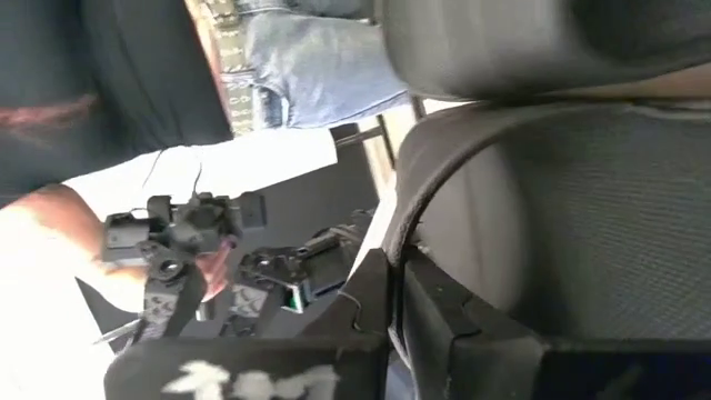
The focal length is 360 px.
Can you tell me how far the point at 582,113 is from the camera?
11.2 cm

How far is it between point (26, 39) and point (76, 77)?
2.50 inches

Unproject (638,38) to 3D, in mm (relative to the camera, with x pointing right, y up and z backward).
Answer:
(69, 40, -87)

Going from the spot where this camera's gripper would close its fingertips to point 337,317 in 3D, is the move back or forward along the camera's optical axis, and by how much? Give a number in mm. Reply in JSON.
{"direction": "back", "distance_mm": 45}

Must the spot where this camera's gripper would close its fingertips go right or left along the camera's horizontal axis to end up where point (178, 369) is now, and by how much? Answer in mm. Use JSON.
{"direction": "left", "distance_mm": 28}

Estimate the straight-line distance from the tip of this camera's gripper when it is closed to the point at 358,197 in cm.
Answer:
237.0

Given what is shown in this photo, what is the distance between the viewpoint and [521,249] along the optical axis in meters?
0.15

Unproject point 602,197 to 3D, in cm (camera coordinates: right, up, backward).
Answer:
(8.3, 0.2, -12.0)

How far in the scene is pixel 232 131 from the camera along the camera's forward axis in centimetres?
63.9

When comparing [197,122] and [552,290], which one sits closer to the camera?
[552,290]

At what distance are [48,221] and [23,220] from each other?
3.0 cm

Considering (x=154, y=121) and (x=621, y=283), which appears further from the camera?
(x=154, y=121)

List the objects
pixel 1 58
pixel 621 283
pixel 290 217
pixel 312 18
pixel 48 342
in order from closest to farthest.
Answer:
pixel 621 283, pixel 1 58, pixel 312 18, pixel 48 342, pixel 290 217

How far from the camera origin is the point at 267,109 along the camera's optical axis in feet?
2.10

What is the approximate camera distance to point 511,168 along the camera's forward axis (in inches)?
5.68

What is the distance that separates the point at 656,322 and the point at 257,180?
2.18 meters

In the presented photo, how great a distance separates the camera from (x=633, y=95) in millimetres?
105

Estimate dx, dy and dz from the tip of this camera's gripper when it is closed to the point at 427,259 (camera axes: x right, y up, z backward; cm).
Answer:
(0.8, 0.4, 1.5)

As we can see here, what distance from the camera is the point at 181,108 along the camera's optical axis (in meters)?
0.57

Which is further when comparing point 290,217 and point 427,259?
point 290,217

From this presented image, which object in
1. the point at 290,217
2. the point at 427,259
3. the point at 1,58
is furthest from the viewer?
the point at 290,217

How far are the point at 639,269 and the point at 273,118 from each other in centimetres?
62.2

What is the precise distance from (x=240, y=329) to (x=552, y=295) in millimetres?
381

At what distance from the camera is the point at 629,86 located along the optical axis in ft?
0.34

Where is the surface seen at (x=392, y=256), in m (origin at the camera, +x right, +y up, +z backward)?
(0.010, -0.014, -0.098)

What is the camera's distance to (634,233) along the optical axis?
11.3cm

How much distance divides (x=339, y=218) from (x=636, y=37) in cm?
237.6
